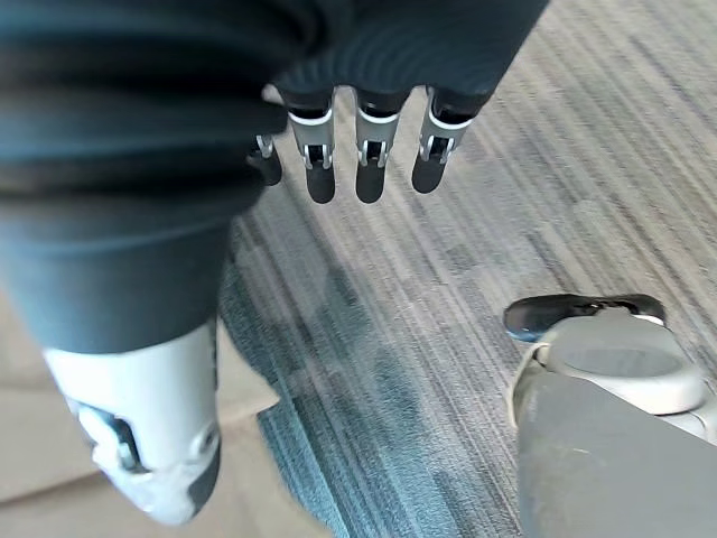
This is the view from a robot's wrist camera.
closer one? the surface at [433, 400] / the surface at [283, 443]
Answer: The surface at [433, 400]
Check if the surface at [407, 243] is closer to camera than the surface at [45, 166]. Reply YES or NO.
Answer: NO
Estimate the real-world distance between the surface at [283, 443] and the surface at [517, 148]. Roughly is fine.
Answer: ~684 mm
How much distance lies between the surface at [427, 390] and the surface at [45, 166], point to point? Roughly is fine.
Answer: ~593 mm
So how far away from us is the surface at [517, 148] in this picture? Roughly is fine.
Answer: ~535 mm
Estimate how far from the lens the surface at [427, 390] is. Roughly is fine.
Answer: ~576 mm
